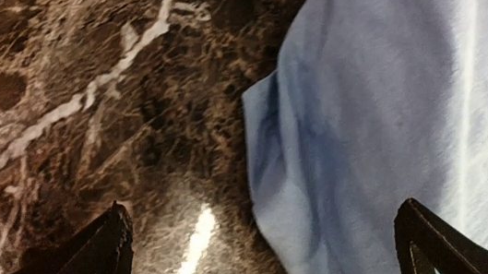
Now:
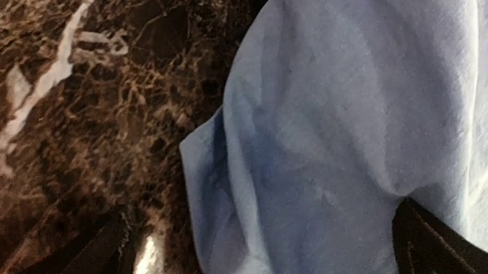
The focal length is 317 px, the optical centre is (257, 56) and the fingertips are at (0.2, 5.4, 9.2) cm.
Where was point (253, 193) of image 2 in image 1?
[295, 132]
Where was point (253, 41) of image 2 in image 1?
[303, 16]
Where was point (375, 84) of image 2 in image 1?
[390, 43]
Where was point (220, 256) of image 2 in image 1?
[267, 186]
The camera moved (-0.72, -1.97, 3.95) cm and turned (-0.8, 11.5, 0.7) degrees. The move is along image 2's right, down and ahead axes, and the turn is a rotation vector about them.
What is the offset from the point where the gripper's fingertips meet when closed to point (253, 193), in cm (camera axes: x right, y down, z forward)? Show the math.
Match in image 1: (295, 132)
Lens distortion: too large to triangulate
Depth: about 10.5 cm
Right of the camera: about -0.2 cm
Down from the camera: about 4.8 cm
From the fingertips = (right, down, depth) - fingertips = (-0.2, 4.8, 10.5) - (0.2, 5.4, 9.2) = (-0.4, -0.6, 1.3) cm
Between the fingers? maybe
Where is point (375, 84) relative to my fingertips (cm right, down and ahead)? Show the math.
Match in image 1: (390, 43)
Lens distortion: small
With the camera's turn undone = (390, 43) rotated by (0.8, -11.5, -0.7) degrees = (320, 38)
Shift in x = 320 - 375 = -55 px
Pixels from centre = 320 - 257 = 63 px
Depth = (focal length * move right - pixels from centre * move ahead) / shift = (317 * (-0.72) - 63 * 3.95) / (-55) = (-228.24 - 248.85) / (-55) = -477.09 / (-55) = 8.7 cm
Right of the camera: about 3.4 cm
Down from the camera: about 0.8 cm
From the fingertips = (right, down, depth) - fingertips = (3.4, 0.8, 8.7) - (0.2, 5.4, 9.2) = (3.2, -4.6, -0.5) cm
Between the fingers? no
